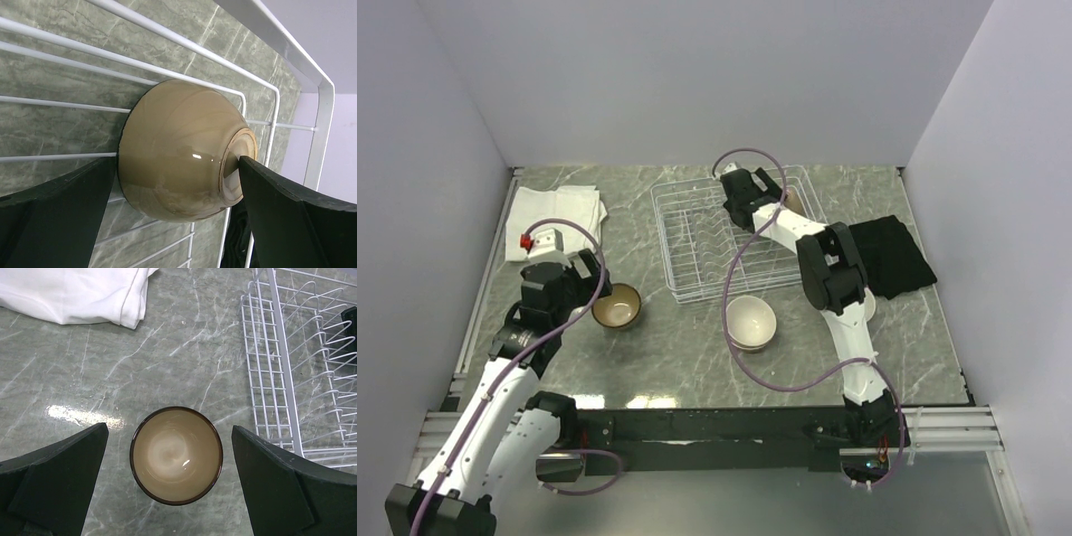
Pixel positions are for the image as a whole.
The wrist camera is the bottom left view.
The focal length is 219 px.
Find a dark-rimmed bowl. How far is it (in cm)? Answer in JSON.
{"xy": [177, 455], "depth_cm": 30.9}
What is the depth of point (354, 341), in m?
0.391
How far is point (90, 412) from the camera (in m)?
0.291
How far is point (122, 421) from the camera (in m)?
0.300
